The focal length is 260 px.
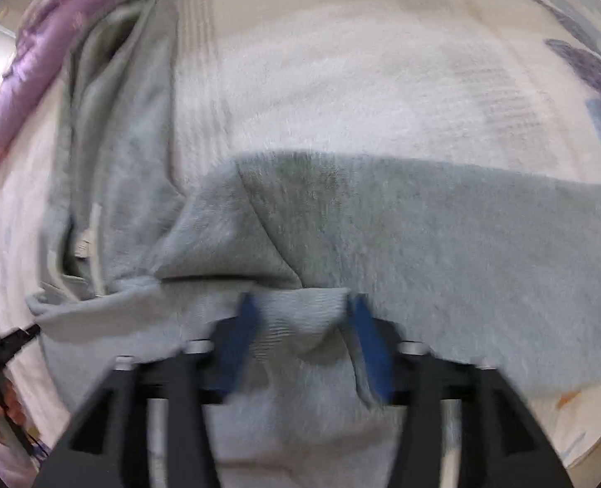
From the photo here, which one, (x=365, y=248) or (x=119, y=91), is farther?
(x=119, y=91)

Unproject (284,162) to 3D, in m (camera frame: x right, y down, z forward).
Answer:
(-0.008, -0.042, 0.130)

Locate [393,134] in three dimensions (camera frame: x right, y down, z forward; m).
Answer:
(0.056, -0.066, 0.139)

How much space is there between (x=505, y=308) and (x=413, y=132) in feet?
0.402

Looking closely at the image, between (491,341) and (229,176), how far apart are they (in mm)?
176

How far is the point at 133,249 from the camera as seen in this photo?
0.535ft

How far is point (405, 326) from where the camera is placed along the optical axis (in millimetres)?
126

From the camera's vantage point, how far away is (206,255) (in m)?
0.117

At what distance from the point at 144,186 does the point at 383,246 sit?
0.564 feet

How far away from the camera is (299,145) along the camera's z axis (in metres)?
0.150

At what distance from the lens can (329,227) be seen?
12.9cm

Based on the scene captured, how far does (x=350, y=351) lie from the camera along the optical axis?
123 mm

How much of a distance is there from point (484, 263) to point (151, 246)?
0.214 meters

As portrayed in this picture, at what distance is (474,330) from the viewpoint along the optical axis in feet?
0.391

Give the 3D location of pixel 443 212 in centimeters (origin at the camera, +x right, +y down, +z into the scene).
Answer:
(7.9, -1.7, 12.8)

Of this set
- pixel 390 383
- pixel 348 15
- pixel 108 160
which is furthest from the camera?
pixel 108 160

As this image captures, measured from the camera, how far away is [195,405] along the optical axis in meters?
0.055

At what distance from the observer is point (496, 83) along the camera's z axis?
0.401ft

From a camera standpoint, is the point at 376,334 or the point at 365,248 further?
the point at 365,248

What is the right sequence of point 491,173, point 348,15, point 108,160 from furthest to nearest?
point 108,160 > point 348,15 > point 491,173

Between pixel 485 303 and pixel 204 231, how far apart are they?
0.158m

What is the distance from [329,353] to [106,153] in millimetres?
246

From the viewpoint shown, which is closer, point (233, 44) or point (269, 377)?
point (269, 377)
